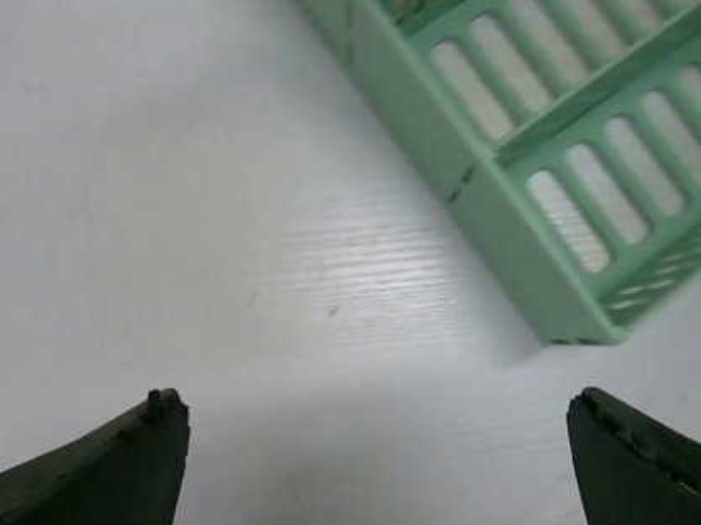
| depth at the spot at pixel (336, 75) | 32.2 cm |
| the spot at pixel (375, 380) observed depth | 30.6 cm |
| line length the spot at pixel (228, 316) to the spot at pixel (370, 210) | 8.3 cm |
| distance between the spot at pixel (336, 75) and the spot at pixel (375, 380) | 14.6 cm |
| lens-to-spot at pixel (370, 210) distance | 31.5 cm |
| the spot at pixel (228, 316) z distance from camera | 31.0 cm |
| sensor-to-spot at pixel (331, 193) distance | 31.6 cm |
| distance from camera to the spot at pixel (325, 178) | 31.7 cm |
